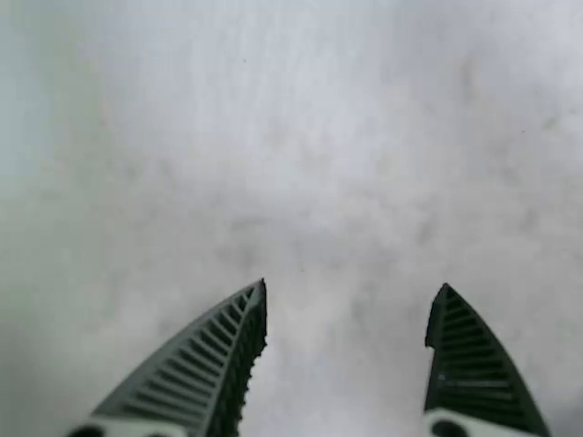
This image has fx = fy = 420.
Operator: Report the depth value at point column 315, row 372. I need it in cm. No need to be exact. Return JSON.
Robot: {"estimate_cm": 14}
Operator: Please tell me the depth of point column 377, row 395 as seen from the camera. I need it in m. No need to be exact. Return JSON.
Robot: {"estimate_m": 0.14}
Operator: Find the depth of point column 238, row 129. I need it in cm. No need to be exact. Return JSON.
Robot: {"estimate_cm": 13}
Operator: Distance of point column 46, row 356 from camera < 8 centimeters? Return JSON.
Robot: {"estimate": false}
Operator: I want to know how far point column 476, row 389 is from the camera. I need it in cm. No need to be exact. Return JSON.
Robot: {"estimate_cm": 8}
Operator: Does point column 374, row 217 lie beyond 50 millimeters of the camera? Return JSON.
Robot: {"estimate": true}
